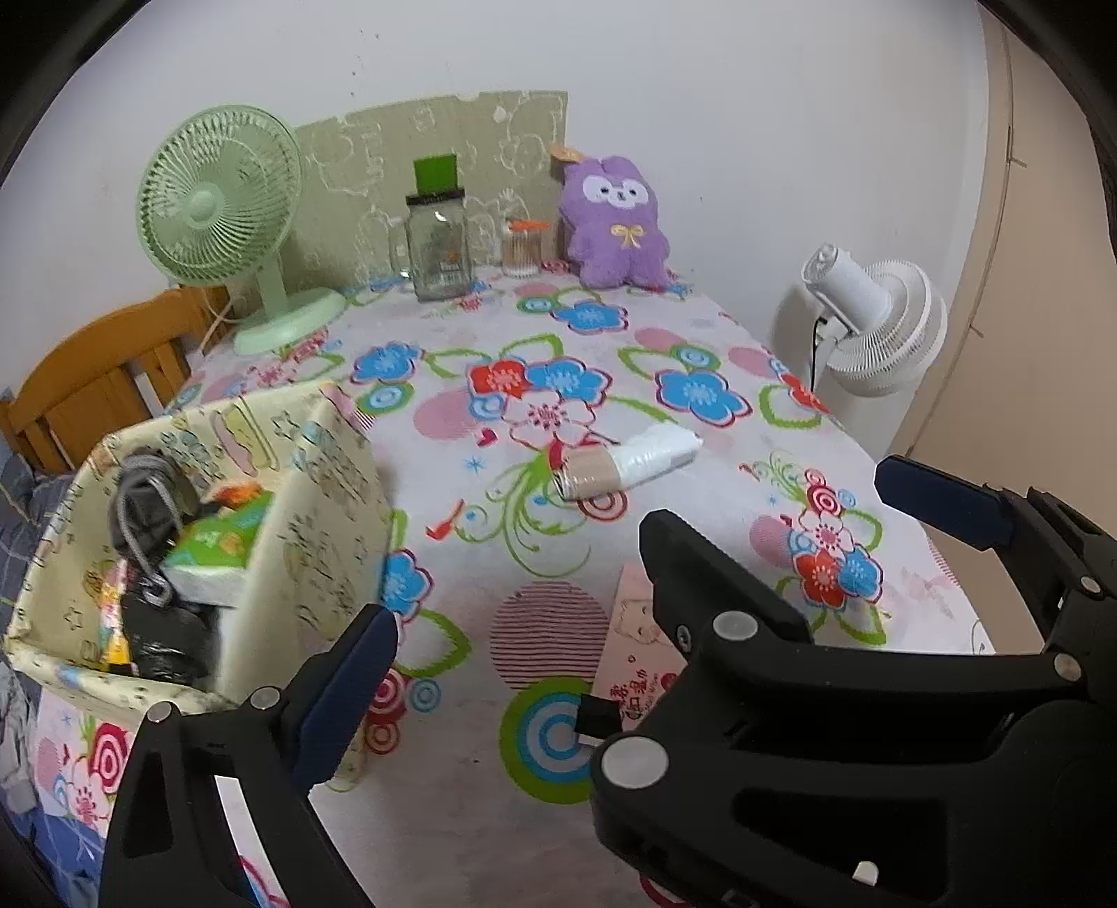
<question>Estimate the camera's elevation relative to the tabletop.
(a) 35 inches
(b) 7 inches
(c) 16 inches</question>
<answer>(b)</answer>
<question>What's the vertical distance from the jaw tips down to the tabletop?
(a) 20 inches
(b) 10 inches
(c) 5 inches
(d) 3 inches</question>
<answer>(d)</answer>
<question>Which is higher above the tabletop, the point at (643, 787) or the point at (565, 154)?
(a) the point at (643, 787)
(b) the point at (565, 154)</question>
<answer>(b)</answer>
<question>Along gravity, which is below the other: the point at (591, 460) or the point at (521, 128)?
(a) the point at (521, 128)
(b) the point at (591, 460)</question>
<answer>(b)</answer>
